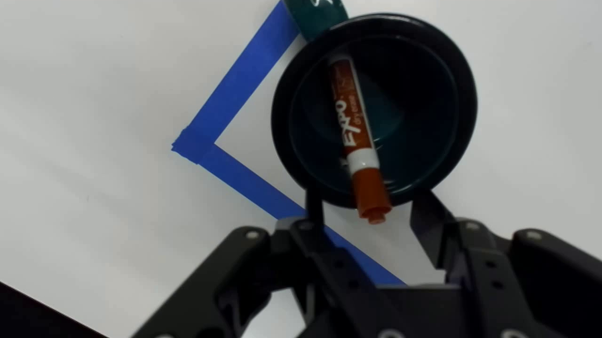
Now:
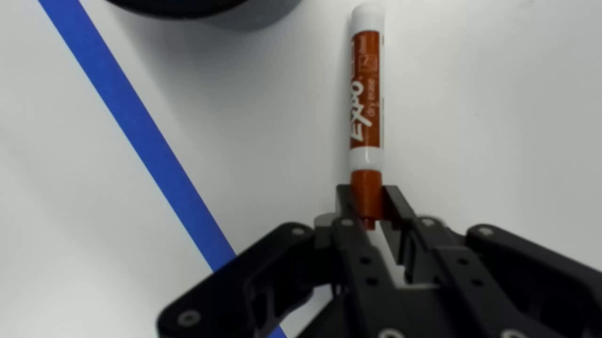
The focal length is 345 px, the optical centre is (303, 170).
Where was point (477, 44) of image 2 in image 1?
[552, 96]
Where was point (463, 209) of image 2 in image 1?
[578, 206]
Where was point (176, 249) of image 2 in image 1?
hidden
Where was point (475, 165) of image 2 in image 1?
[578, 173]
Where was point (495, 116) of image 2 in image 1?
[583, 136]
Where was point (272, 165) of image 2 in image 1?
hidden
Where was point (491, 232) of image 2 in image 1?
on the gripper
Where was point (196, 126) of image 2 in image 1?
[359, 225]
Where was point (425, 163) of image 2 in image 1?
[538, 187]
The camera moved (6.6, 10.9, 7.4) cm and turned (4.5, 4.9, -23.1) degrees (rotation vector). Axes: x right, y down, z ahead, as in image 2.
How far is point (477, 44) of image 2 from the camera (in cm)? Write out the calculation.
Same point in image 1: (552, 96)
Lens distortion: small
With the camera's turn undone = (552, 96) rotated by (-4.5, -4.9, 23.1) degrees = (513, 218)
Shift in y = 218 − 44 = 174 px
Pixels from centre = 218 − 170 = 48 px
Depth = (focal length × move down − pixels from centre × move ahead) ÷ shift = (345 × 10.9 − 48 × 7.4) ÷ 174 = (3760.5 − 355.2) ÷ 174 = 3405.3 ÷ 174 = 19.6 cm
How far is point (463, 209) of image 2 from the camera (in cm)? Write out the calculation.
Same point in image 1: (578, 206)
Lens distortion: small
With the camera's turn undone = (578, 206) rotated by (-4.5, -4.9, 23.1) degrees = (500, 326)
Shift in y = 326 − 209 = 117 px
Pixels from centre = 326 − 170 = 156 px
Depth = (focal length × move down − pixels from centre × move ahead) ÷ shift = (345 × 10.9 − 156 × 7.4) ÷ 117 = (3760.5 − 1154.4) ÷ 117 = 2606.1 ÷ 117 = 22.3 cm
